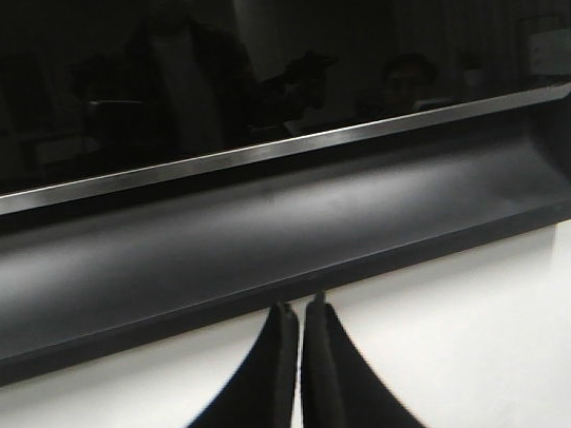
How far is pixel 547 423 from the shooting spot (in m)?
0.592

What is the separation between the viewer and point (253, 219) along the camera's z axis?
442mm

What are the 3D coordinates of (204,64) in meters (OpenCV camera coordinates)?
(-0.064, -0.118, 0.405)

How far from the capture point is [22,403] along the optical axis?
443 millimetres

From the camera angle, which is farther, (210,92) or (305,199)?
(305,199)

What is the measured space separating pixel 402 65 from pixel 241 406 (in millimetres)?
430

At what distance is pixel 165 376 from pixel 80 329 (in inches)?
4.28

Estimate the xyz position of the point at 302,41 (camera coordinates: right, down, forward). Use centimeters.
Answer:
(1.4, -14.3, 42.5)

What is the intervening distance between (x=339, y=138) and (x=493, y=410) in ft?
1.187

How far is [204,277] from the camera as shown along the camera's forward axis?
42.1 centimetres

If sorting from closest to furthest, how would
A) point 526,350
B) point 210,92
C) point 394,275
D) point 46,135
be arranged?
point 46,135, point 210,92, point 394,275, point 526,350

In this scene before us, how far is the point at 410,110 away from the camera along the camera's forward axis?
1.522 feet

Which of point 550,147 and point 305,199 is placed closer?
point 305,199

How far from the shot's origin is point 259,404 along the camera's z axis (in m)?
0.070

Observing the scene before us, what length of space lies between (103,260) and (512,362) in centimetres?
44.3

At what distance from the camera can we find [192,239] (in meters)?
0.428

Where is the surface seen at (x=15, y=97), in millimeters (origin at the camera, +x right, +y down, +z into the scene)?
(-192, -83, 375)

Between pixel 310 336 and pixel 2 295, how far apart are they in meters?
0.370

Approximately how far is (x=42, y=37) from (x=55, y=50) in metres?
0.011

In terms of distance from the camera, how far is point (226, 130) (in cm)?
41.8

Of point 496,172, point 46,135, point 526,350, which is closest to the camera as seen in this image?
point 46,135

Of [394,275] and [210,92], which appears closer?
[210,92]

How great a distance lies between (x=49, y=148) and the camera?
385 mm
